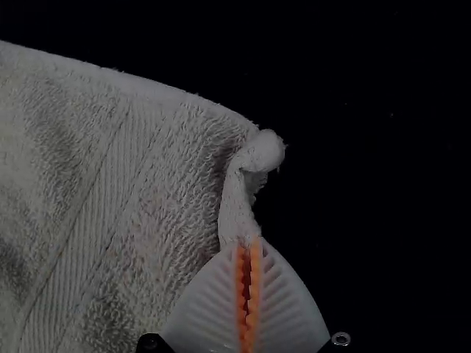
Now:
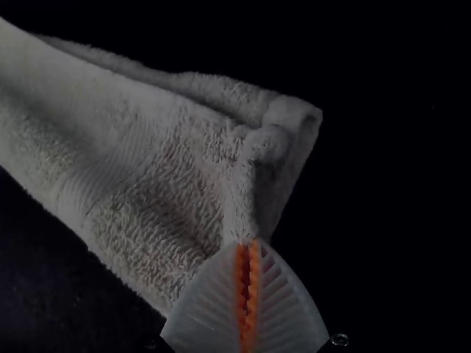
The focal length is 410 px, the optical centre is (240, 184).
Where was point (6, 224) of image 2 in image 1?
out of view
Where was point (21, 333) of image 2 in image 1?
out of view
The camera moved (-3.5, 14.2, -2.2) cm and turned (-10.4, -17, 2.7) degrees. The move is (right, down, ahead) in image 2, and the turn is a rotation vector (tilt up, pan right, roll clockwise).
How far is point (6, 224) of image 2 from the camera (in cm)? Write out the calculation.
Same point in image 1: out of view, so can't triangulate
Depth ≈ 25.6 cm
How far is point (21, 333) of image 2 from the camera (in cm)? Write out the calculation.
Same point in image 1: out of view, so can't triangulate
Depth ≈ 23.9 cm
